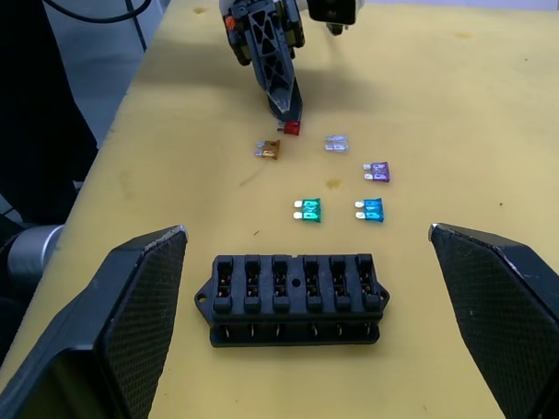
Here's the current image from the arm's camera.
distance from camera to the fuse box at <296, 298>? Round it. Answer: Roughly 19 cm
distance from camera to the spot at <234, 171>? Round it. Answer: Roughly 27 cm
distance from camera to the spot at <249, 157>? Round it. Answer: Roughly 28 cm
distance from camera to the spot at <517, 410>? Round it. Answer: Roughly 7 cm
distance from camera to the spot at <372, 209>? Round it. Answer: Roughly 26 cm
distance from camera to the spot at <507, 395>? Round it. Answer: Roughly 7 cm
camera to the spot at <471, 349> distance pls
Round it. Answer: Roughly 8 cm
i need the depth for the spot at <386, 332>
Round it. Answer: Roughly 21 cm
